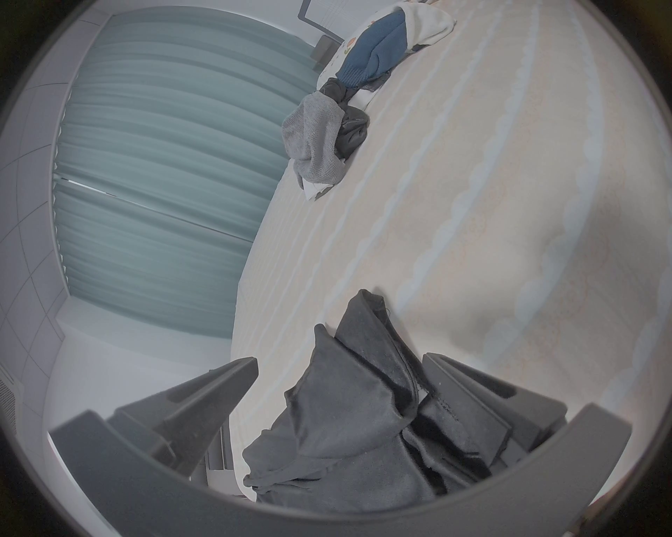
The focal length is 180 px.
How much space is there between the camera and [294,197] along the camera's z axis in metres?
0.571

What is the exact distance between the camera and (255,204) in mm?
1369

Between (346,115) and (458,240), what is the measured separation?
31.4cm

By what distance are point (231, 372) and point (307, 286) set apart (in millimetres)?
238

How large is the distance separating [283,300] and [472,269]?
1.179 feet

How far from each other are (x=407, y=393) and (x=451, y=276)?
0.295 feet

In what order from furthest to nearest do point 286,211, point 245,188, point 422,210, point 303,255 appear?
1. point 245,188
2. point 286,211
3. point 303,255
4. point 422,210

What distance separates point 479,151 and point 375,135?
0.191 metres

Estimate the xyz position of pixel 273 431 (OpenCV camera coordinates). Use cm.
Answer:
(-11.6, 30.5, 25.7)

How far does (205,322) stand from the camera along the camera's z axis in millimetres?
1966

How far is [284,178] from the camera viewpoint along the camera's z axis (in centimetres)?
99.1

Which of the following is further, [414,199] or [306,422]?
[306,422]

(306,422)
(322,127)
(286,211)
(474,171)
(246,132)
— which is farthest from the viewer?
(246,132)

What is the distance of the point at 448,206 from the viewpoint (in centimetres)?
12.9

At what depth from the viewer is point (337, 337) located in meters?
0.186

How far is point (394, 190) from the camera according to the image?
0.186 meters

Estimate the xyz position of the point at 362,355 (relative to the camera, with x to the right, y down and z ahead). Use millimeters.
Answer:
(25, 80, 156)

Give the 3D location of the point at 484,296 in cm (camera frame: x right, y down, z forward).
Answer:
(9.4, 1.8, 9.4)

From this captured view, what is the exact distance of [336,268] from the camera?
0.241m

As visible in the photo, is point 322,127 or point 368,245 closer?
point 368,245

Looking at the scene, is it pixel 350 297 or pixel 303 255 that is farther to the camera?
pixel 303 255

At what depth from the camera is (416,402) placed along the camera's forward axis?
10.1 cm

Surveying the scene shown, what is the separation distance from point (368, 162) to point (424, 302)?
8.56 inches
